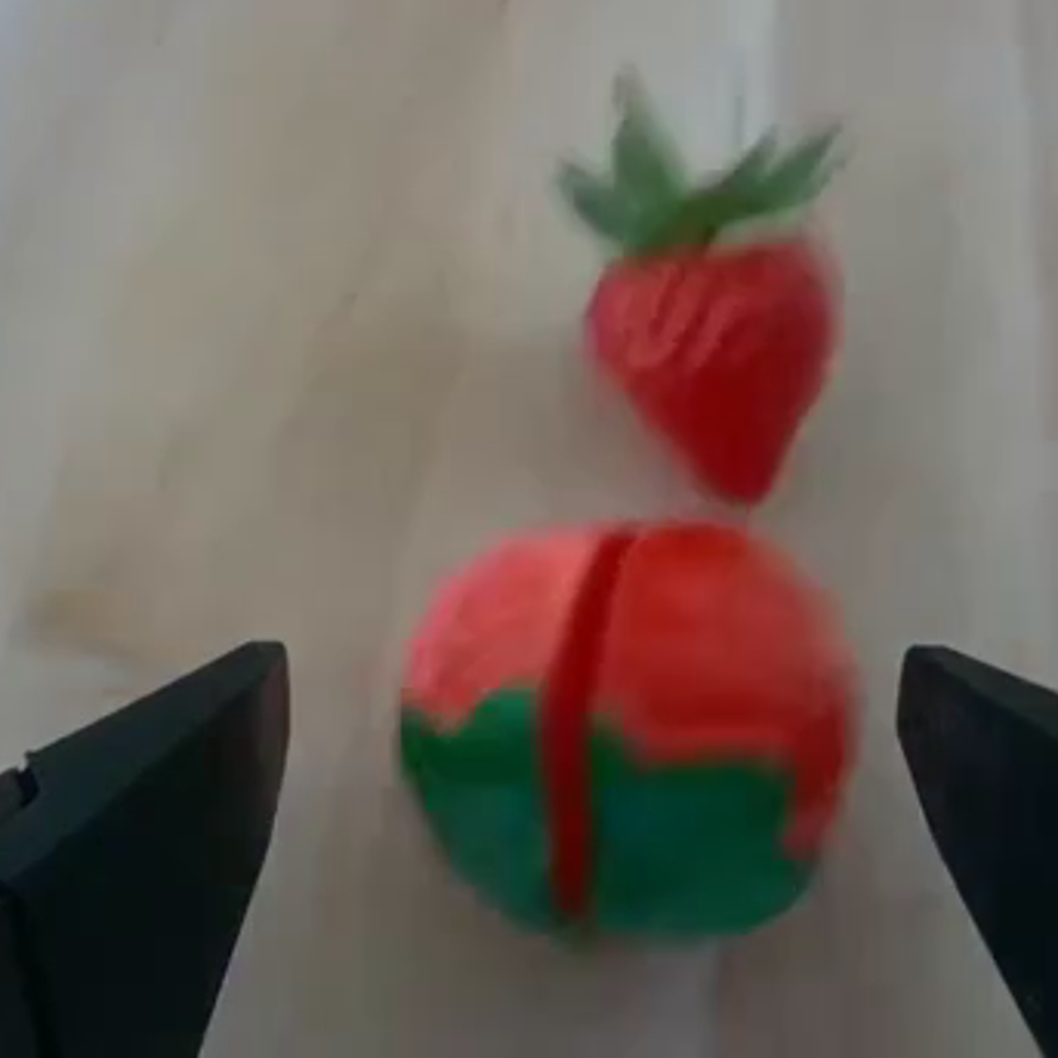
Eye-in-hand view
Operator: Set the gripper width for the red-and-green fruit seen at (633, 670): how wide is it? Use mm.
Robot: About 42 mm.
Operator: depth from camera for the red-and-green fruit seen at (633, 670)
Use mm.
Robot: About 87 mm.
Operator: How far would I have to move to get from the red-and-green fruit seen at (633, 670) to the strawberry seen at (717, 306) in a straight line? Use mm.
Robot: About 48 mm.
